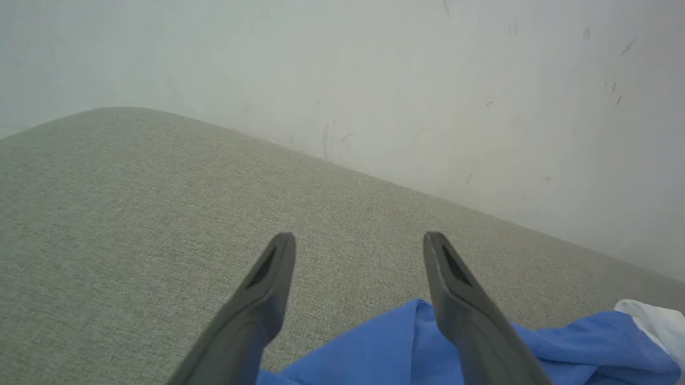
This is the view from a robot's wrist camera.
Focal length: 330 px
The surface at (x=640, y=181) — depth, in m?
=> 0.503
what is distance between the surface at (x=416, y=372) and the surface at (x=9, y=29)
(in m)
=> 0.835
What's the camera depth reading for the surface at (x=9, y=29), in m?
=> 0.590
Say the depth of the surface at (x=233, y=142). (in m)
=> 0.427
